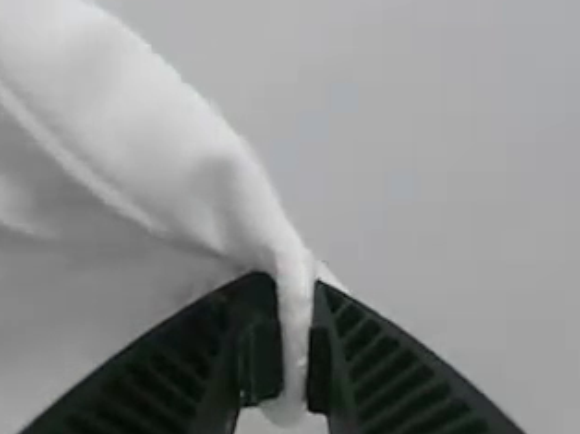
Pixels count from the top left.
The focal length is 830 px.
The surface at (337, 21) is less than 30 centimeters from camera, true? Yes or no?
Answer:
no
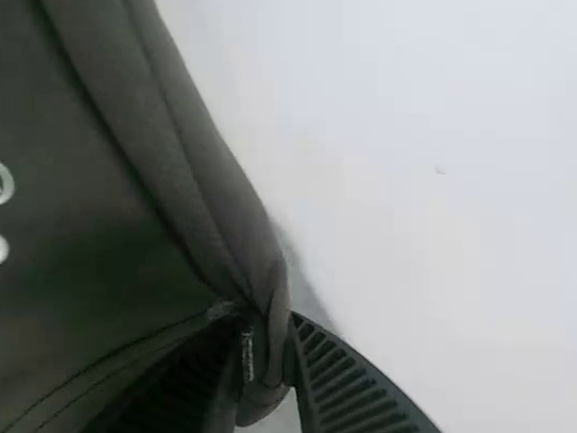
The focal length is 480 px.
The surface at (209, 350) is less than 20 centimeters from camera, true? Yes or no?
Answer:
yes
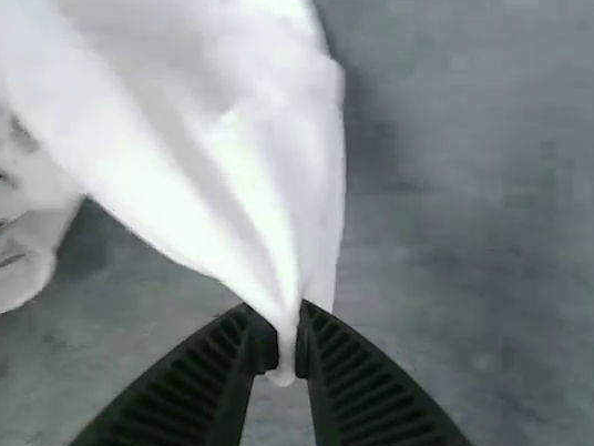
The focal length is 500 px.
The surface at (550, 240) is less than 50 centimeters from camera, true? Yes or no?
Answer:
yes
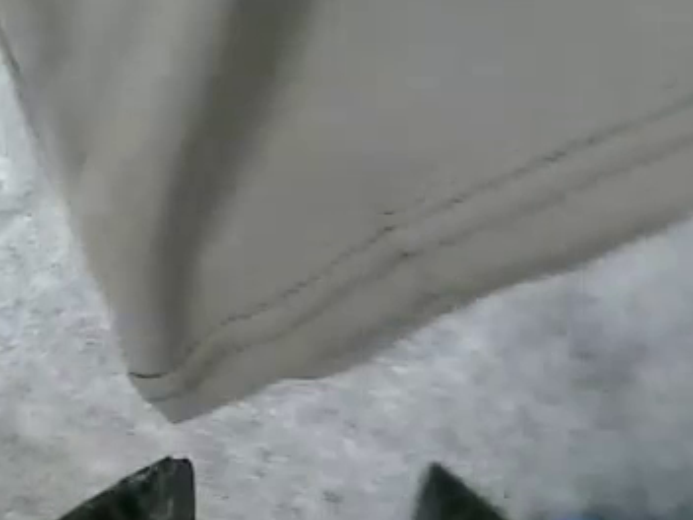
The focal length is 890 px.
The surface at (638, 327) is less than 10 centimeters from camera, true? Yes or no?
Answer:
no
